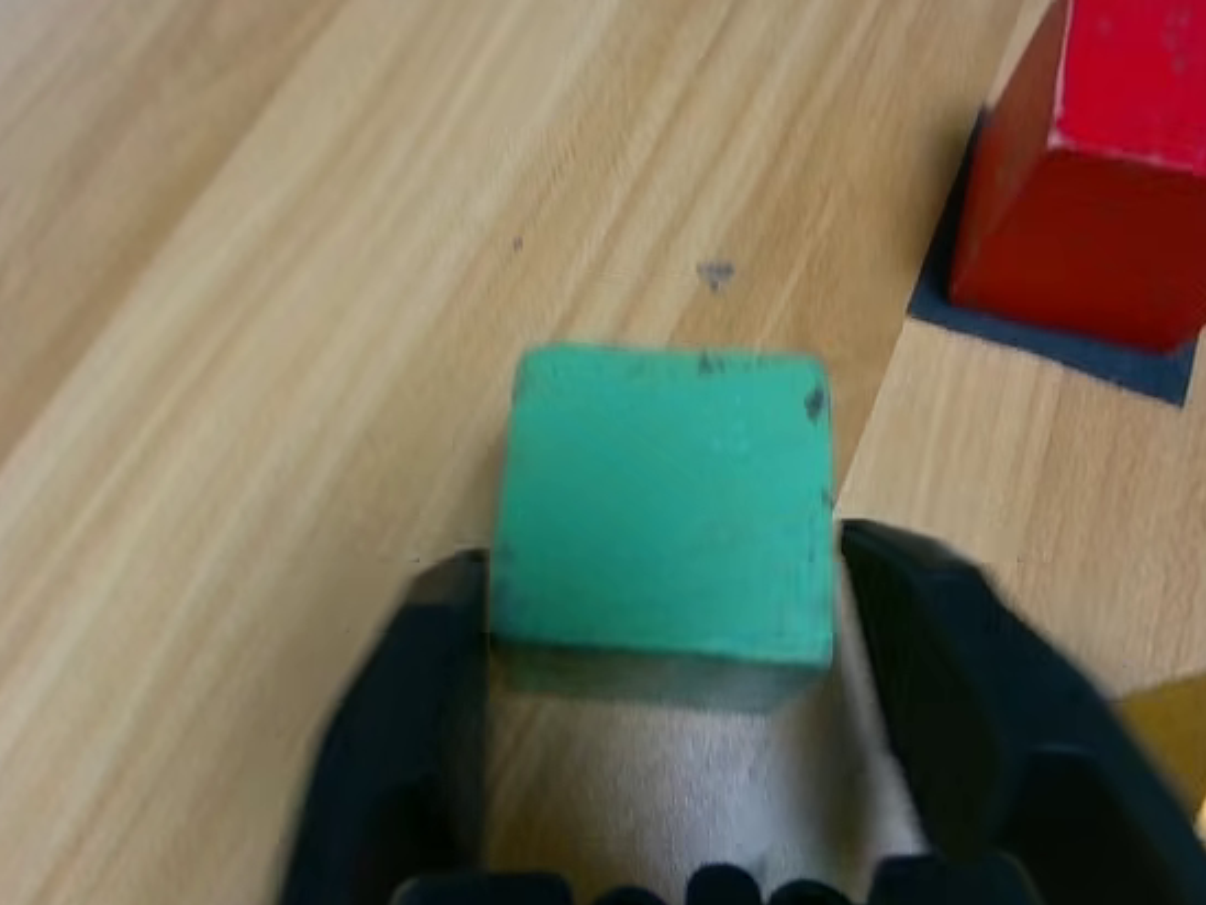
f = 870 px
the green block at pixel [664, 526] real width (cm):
4
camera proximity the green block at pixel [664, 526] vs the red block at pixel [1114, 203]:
green block
